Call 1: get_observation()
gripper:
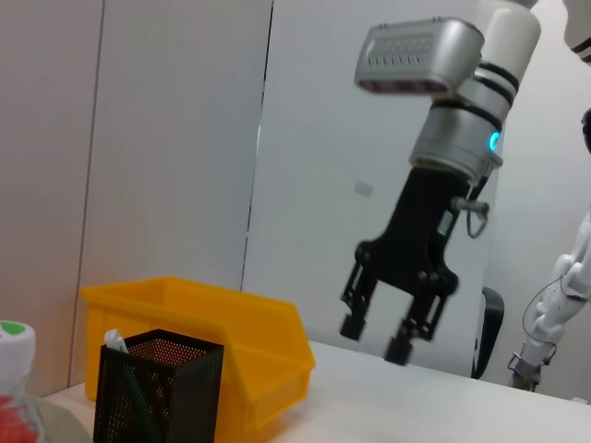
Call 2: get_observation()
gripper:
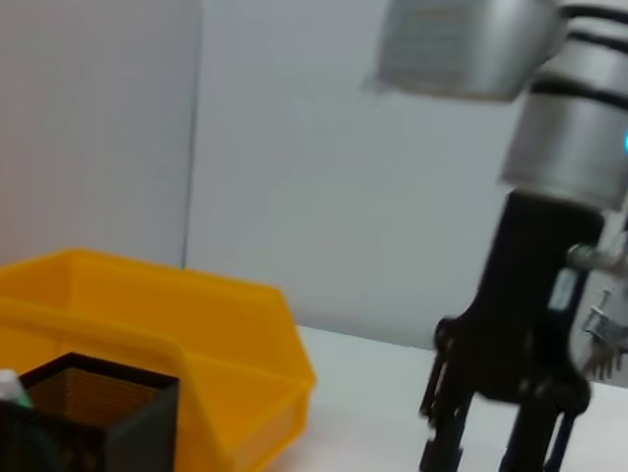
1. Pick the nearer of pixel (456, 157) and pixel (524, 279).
pixel (524, 279)
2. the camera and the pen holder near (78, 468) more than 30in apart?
No.
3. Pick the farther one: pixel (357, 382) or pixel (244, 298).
pixel (357, 382)
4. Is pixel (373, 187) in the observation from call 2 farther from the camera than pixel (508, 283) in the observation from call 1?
No.
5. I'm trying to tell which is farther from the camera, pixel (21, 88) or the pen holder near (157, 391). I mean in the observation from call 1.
pixel (21, 88)
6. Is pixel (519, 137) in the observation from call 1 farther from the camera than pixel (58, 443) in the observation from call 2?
Yes.
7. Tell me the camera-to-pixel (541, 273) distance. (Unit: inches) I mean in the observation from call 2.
12.9
